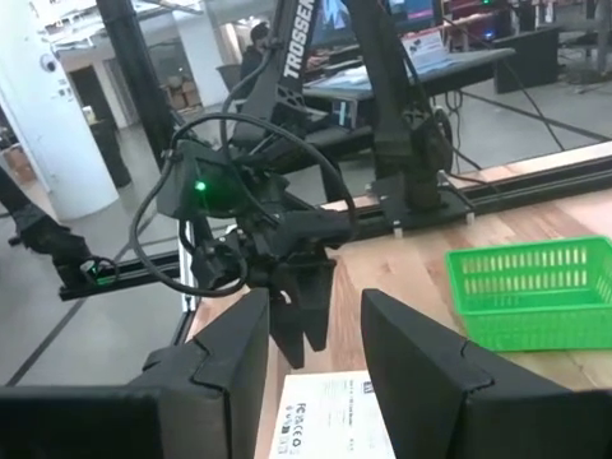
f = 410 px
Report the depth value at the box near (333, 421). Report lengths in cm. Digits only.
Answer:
31.1
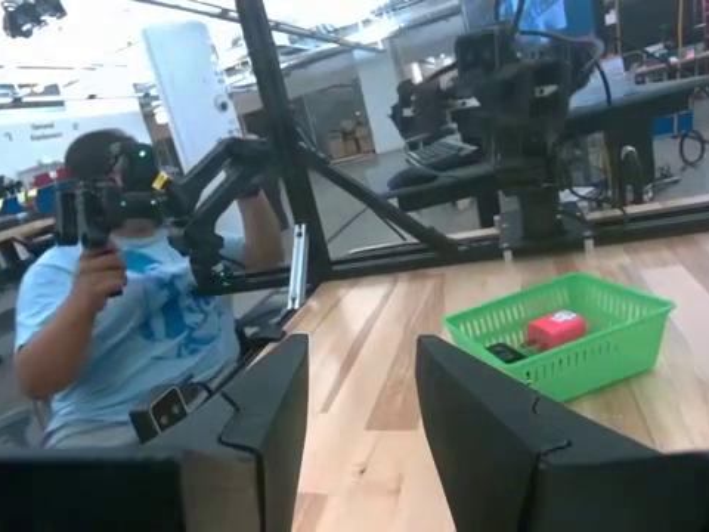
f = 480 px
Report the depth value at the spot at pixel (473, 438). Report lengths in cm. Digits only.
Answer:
7.8
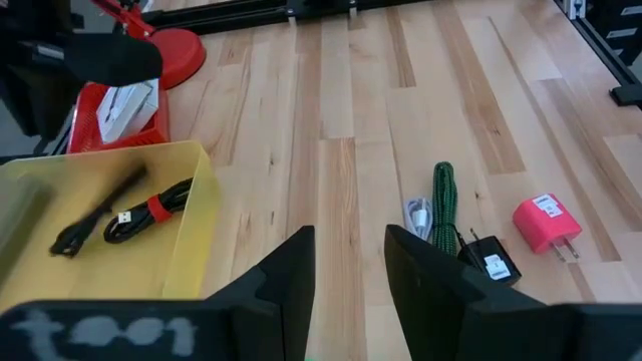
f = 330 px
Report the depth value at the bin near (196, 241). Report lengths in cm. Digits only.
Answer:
31.6
